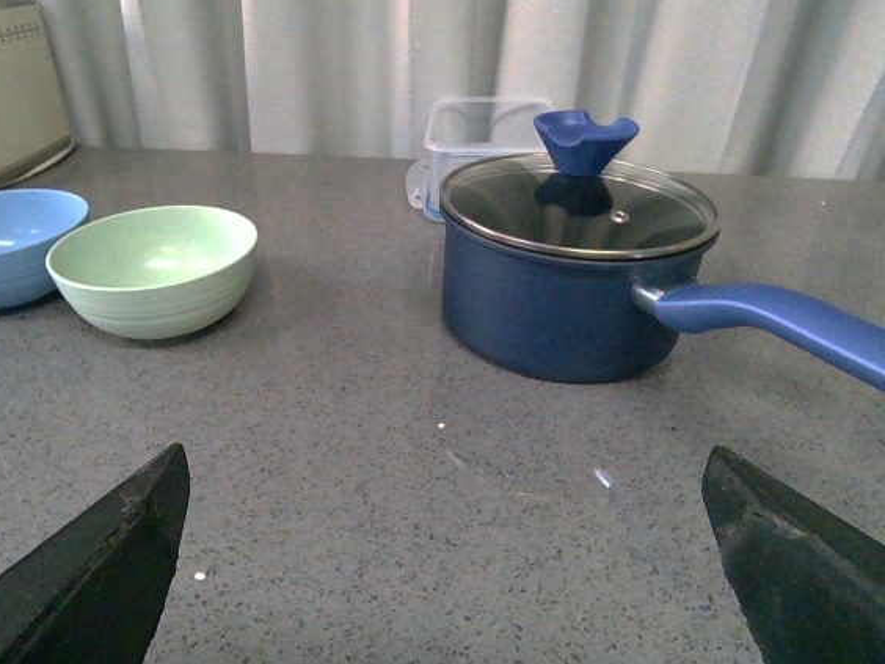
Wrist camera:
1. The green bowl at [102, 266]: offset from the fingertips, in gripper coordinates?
21.0 cm to the left, 11.9 cm down and 32.9 cm forward
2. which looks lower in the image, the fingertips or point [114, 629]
point [114, 629]
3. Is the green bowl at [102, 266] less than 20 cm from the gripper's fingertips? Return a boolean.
false
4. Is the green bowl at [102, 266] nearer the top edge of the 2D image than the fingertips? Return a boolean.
true
